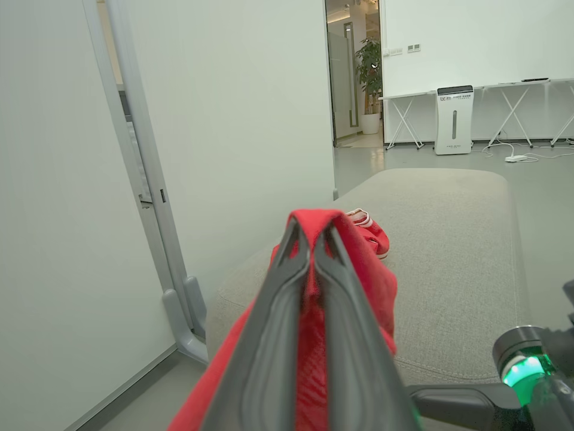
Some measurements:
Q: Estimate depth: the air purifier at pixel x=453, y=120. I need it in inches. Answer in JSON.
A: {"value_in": 113.8}
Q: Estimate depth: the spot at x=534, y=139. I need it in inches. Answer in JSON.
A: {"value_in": 112.7}
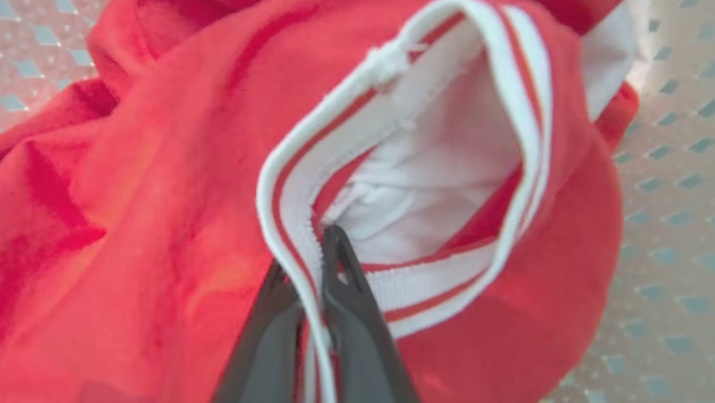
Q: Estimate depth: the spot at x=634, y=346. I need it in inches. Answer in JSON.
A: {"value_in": 5.1}
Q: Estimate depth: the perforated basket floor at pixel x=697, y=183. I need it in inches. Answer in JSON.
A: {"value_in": 5.4}
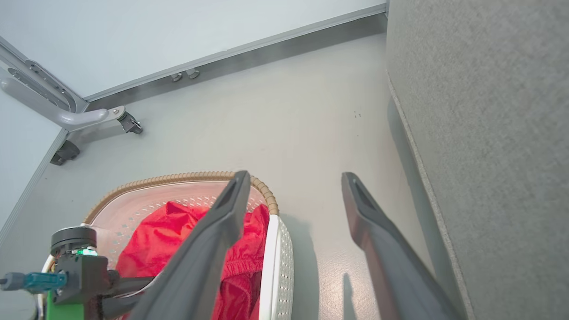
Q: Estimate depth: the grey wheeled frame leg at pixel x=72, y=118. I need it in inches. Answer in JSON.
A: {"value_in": 24.6}
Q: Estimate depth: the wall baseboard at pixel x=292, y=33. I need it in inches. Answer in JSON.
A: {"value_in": 22.3}
